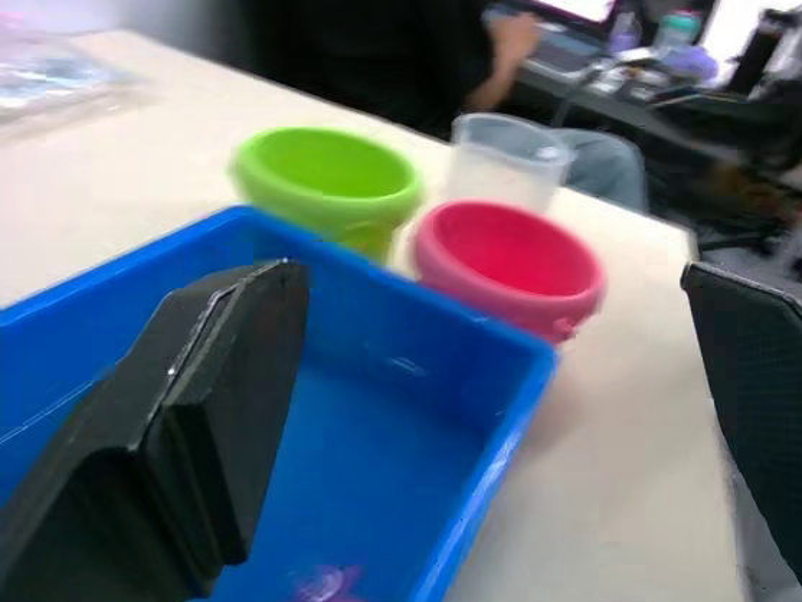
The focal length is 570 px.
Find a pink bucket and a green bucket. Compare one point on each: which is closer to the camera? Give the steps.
Pink bucket: pixel (504, 252), depth ≈ 37.2 cm
Green bucket: pixel (356, 206), depth ≈ 30.0 cm
Comparison: 30.0 < 37.2
Closer: green bucket
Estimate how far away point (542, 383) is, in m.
0.24
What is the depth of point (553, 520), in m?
0.28
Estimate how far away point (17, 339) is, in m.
0.21
